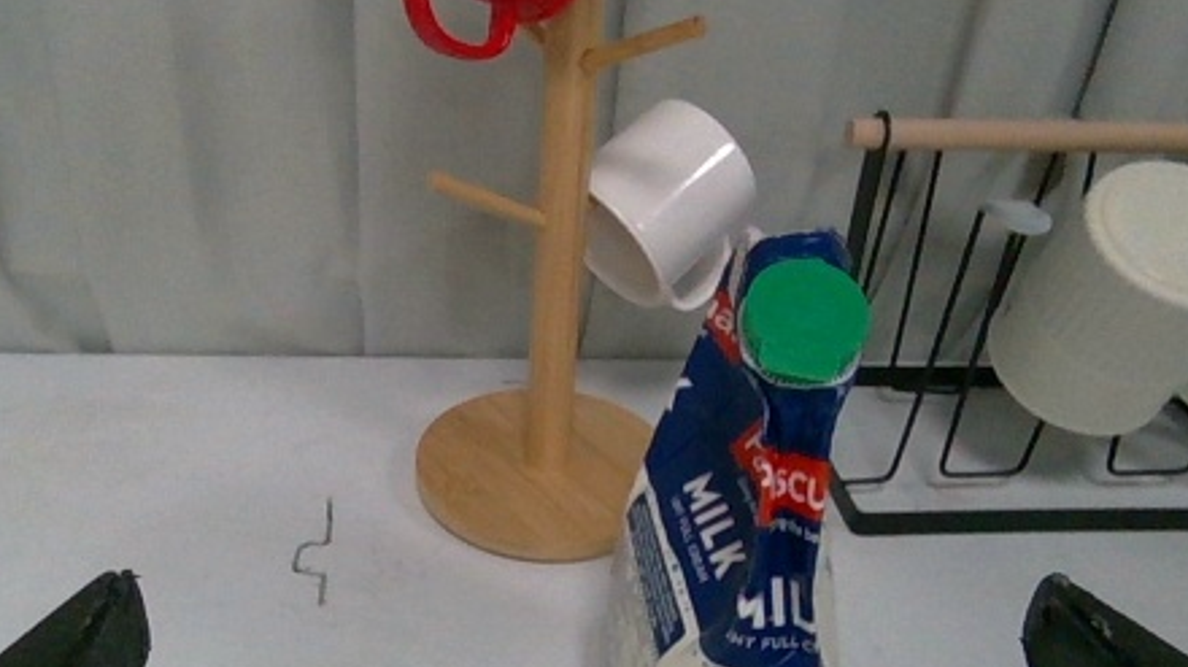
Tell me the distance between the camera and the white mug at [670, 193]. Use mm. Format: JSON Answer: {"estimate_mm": 457}
